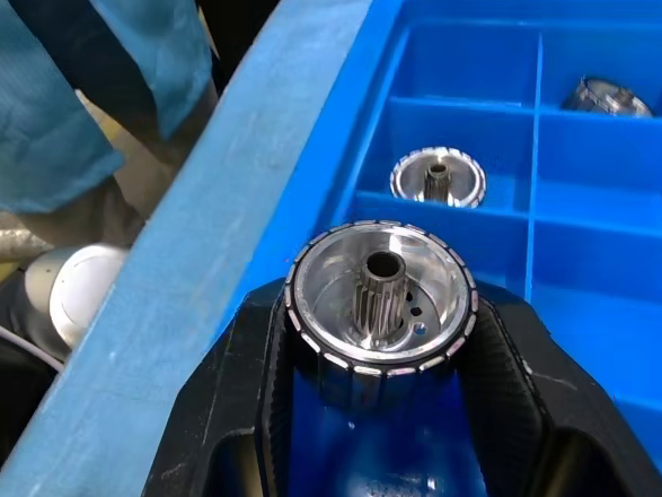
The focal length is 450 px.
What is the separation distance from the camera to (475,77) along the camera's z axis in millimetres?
182

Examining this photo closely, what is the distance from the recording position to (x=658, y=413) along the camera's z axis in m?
0.100

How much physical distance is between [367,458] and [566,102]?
149mm

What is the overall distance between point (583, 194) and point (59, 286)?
0.311m

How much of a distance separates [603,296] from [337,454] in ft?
0.313

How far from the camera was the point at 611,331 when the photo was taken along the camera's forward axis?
13.5 cm

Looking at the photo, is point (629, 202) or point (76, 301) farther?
point (76, 301)

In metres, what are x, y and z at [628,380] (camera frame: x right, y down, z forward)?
(0.085, 0.038, 0.128)

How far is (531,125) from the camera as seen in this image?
0.151 m

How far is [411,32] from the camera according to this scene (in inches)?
6.93

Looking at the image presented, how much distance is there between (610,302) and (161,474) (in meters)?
0.138

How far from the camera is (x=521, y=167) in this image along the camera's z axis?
0.159 metres

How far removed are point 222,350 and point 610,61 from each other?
0.176 meters

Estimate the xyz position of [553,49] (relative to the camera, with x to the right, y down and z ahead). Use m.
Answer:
(0.084, -0.075, 0.167)

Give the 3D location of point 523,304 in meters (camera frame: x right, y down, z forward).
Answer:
(0.034, 0.010, 0.080)

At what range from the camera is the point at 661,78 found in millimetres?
164

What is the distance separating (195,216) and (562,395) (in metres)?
0.161

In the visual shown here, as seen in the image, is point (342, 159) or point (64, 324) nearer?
point (342, 159)

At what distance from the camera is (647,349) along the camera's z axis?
0.131 meters

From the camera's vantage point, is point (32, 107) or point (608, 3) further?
point (32, 107)

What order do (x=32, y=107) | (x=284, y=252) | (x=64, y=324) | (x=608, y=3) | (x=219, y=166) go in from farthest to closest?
1. (x=32, y=107)
2. (x=64, y=324)
3. (x=219, y=166)
4. (x=608, y=3)
5. (x=284, y=252)

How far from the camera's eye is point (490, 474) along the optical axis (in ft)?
0.245

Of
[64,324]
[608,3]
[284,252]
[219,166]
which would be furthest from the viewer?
[64,324]
